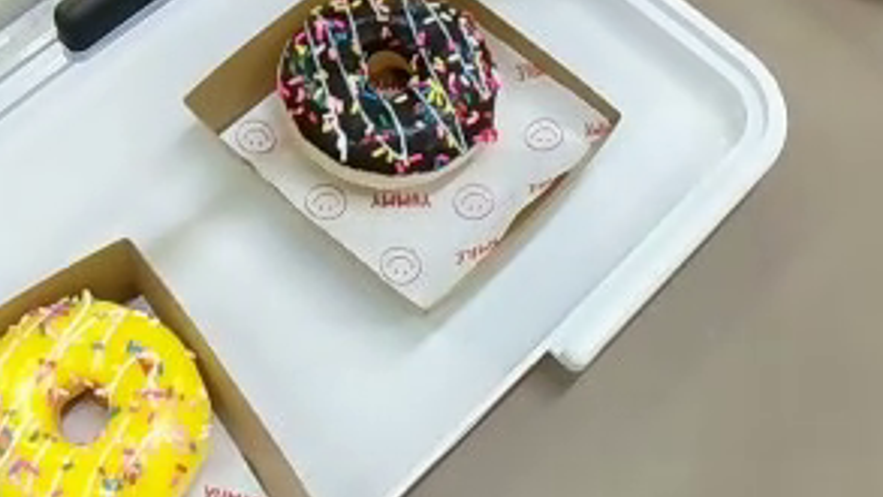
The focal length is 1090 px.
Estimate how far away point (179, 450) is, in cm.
38.2
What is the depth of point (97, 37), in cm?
27.4
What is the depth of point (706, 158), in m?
0.49
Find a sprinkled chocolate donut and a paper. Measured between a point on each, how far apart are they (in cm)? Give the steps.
Sprinkled chocolate donut: at (390, 82), depth ≈ 47.4 cm
Paper: at (426, 236), depth ≈ 46.6 cm
Gap in the image plane ≈ 6.9 cm
Depth gap = 47.4 − 46.6 = 0.8 cm
Straight-line distance = √(gap in the image plane² + depth gap²) = √(6.9² + 0.8²) = 6.9 cm
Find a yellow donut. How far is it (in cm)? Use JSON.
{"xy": [103, 489], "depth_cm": 37.1}
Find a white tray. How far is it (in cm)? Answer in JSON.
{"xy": [366, 384], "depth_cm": 43.4}
